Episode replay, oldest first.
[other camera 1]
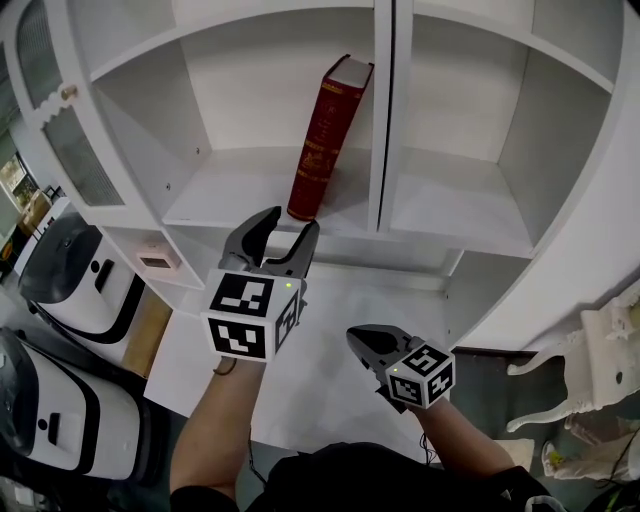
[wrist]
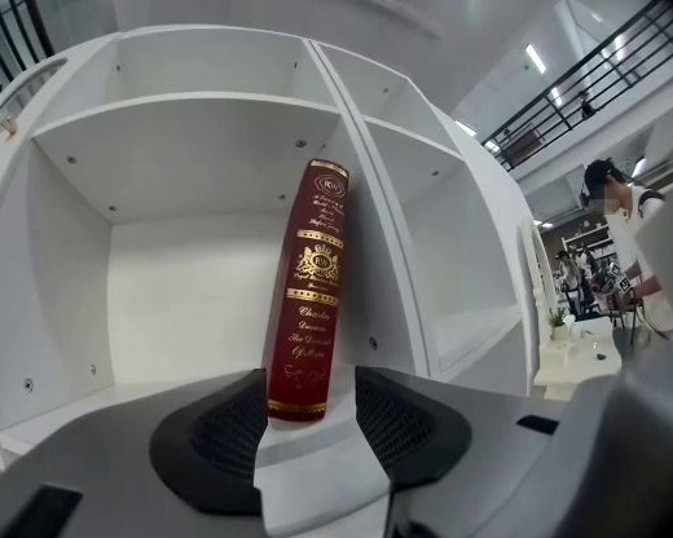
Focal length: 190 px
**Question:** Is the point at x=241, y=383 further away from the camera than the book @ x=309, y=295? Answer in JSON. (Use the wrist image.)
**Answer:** {"answer": false}

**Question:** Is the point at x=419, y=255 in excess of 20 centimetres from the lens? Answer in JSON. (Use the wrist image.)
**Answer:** {"answer": true}

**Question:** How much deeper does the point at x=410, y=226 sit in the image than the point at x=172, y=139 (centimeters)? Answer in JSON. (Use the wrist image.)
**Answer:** {"answer_cm": 33.3}

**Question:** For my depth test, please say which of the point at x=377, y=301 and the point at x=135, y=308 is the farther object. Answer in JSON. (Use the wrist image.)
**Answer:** {"answer": "point at x=135, y=308"}

